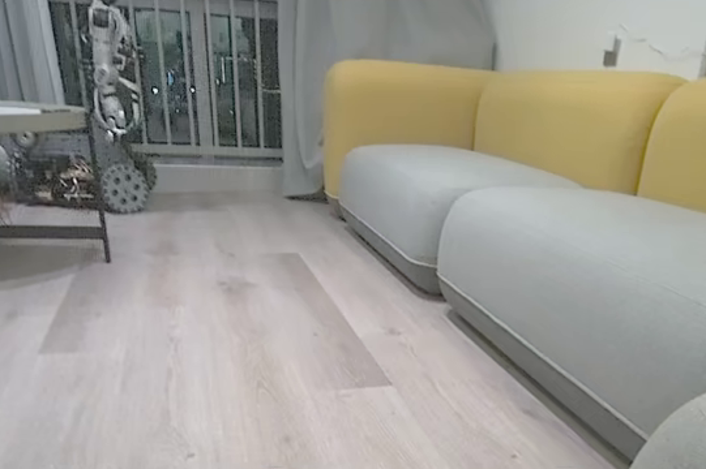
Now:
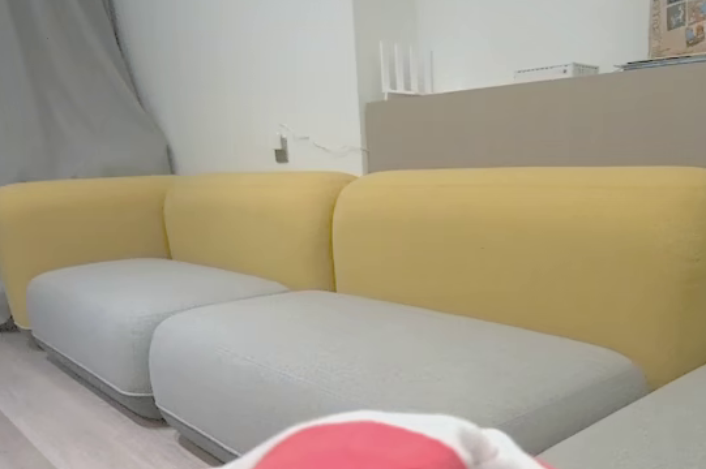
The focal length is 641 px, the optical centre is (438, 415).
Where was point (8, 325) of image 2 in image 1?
[318, 194]
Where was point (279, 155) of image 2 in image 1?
[608, 57]
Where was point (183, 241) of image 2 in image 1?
[488, 136]
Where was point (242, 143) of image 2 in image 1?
[571, 43]
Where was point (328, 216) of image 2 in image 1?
[649, 119]
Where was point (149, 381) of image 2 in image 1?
[436, 252]
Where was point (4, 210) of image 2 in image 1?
[341, 82]
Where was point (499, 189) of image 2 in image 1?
out of view
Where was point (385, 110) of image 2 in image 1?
out of view
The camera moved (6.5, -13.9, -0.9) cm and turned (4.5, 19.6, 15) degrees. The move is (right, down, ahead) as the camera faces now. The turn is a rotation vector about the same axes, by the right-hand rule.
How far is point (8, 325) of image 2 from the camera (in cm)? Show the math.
In image 1: (318, 194)
Lens distortion: small
With the camera's turn undone = (318, 194) rotated by (-4.5, -19.6, -15) degrees = (16, 294)
Parallax in y = 294 − 325 = -31 px
Pixels from centre = 294 − 415 = -121 px
Depth = (focal length × move down − pixels from centre × move ahead) / parallax = (641 × (-13.9) − (-121) × (-0.9)) / (-31) = (-8909.9 − 108.9) / (-31) = -9018.8 / (-31) = 290.9 cm
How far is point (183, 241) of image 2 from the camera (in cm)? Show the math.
In image 1: (488, 136)
Lens distortion: small
With the camera's turn undone = (488, 136) rotated by (-4.5, -19.6, -15) degrees = (198, 207)
Parallax in y = 207 − 241 = -34 px
Pixels from centre = 207 − 415 = -208 px
Depth = (focal length × move down − pixels from centre × move ahead) / parallax = (641 × (-13.9) − (-208) × (-0.9)) / (-34) = (-8909.9 − 187.2) / (-34) = -9097.1 / (-34) = 267.6 cm
